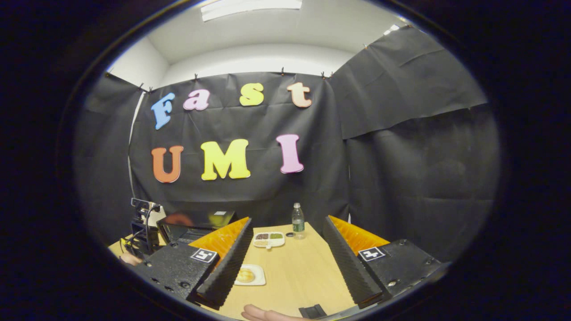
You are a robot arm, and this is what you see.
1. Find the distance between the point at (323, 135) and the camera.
The point at (323, 135) sits about 1077 mm away.
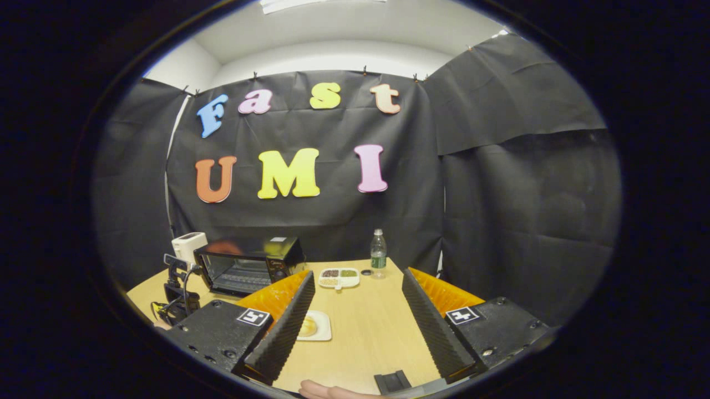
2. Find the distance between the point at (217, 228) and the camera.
The point at (217, 228) sits about 827 mm away.
